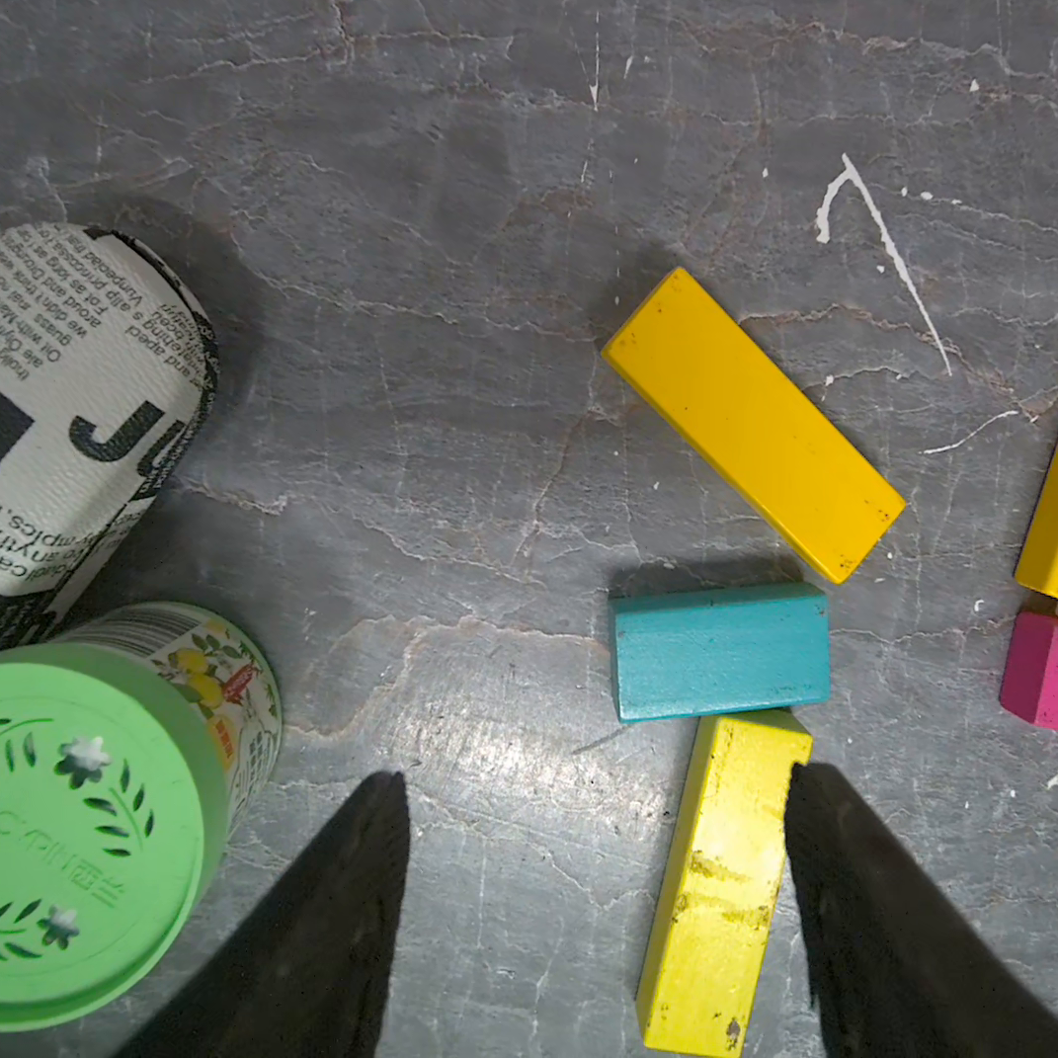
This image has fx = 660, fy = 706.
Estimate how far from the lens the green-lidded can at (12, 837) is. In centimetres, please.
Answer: roughly 12.9 centimetres
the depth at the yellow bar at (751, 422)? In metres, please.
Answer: roughly 0.184 metres
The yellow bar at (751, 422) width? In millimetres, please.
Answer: roughly 31 millimetres
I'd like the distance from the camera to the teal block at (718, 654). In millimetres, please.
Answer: roughly 184 millimetres
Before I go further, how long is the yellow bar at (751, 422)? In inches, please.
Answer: roughly 3.6 inches
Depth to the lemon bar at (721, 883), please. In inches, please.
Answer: roughly 7.4 inches
